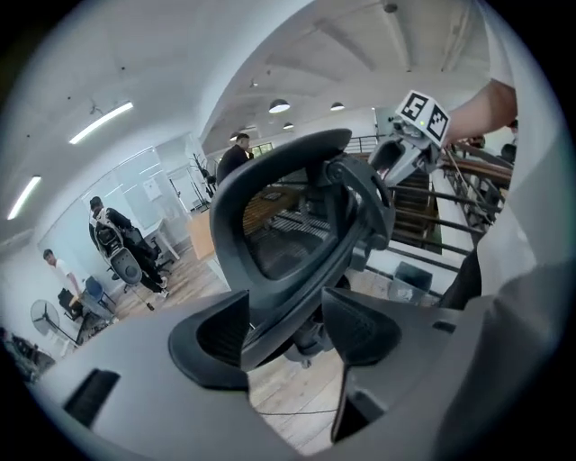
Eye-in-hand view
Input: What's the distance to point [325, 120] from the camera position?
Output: 231.6 in
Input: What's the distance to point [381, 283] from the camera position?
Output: 39.4 in
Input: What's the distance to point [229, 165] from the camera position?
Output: 67.5 in
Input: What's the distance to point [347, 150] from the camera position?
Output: 239.0 in
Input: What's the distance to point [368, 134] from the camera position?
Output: 197.3 in
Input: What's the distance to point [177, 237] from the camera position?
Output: 115.4 in
